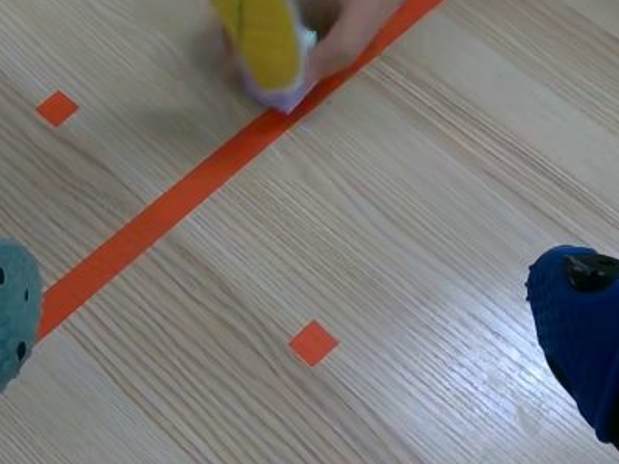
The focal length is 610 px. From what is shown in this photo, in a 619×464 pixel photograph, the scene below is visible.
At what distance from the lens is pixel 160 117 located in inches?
15.33

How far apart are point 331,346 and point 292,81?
0.151m

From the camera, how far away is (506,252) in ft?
1.177

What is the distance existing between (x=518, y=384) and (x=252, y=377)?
0.146m

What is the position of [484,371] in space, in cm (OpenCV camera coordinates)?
(9.7, 7.7, 32.8)

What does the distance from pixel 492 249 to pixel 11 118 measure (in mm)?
305

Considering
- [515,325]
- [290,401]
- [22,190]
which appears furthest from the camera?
[22,190]

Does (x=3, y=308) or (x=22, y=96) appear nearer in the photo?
(x=3, y=308)

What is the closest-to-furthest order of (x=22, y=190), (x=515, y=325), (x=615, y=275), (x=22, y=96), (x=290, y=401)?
(x=615, y=275) < (x=290, y=401) < (x=515, y=325) < (x=22, y=190) < (x=22, y=96)

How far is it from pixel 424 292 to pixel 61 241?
0.209 meters

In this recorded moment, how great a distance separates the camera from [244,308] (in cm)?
33.8

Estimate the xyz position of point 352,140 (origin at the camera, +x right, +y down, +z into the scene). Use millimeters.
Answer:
(28, -58, 388)

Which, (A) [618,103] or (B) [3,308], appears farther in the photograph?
(A) [618,103]

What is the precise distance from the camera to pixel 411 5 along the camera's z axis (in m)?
0.441

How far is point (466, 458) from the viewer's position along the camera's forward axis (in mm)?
307

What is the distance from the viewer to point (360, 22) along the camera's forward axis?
36.3cm

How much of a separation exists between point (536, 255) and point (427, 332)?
0.086 meters

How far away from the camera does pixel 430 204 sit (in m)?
0.371

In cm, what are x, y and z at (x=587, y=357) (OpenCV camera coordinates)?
(4.4, 2.0, 9.4)

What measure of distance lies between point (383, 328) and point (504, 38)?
0.237 metres

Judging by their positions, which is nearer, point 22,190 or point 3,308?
point 3,308

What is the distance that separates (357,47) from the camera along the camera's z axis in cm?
36.9

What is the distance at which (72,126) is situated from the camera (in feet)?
1.258
